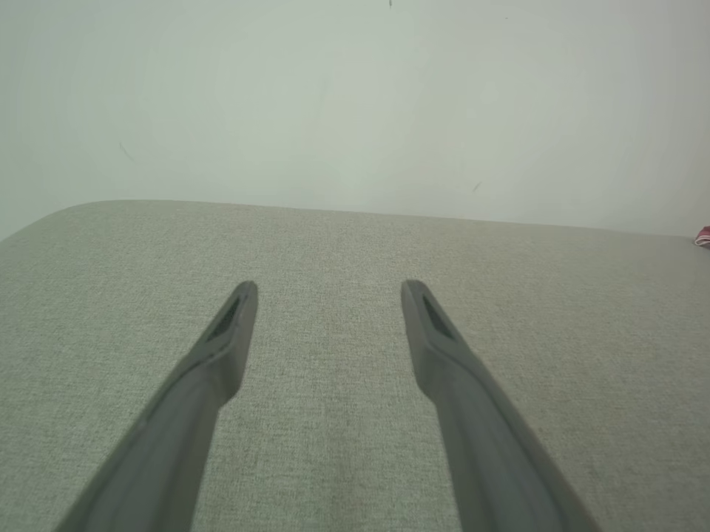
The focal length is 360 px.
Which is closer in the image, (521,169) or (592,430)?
(592,430)

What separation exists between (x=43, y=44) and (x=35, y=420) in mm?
595

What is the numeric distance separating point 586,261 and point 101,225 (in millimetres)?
537

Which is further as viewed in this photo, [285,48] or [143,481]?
[285,48]

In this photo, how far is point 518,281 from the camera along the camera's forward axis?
0.344 m

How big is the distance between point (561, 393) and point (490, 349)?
5.0 centimetres

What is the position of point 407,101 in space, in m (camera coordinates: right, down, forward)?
(0.082, -0.260, 0.581)

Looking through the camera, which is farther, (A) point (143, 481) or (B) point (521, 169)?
(B) point (521, 169)

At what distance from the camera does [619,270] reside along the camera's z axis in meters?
0.394

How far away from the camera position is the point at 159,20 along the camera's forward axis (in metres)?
0.495

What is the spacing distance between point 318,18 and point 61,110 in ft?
1.414

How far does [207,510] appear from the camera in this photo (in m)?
0.154

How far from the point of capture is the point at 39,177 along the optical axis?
0.573 m

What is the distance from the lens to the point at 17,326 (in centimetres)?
23.0

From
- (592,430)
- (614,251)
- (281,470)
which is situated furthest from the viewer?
(614,251)

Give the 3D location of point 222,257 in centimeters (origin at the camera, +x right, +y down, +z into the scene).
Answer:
(-12.4, -0.8, 32.9)

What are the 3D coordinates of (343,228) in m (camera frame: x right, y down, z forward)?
(-0.014, -0.043, 0.413)

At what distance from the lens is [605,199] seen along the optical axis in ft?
2.249

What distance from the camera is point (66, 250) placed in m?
0.325

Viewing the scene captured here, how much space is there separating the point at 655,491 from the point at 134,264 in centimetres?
39.9

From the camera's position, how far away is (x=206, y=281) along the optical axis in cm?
29.2

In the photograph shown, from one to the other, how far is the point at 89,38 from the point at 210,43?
180 mm

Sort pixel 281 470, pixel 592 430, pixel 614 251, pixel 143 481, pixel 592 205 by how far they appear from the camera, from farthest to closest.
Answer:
pixel 592 205 > pixel 614 251 > pixel 592 430 > pixel 281 470 > pixel 143 481
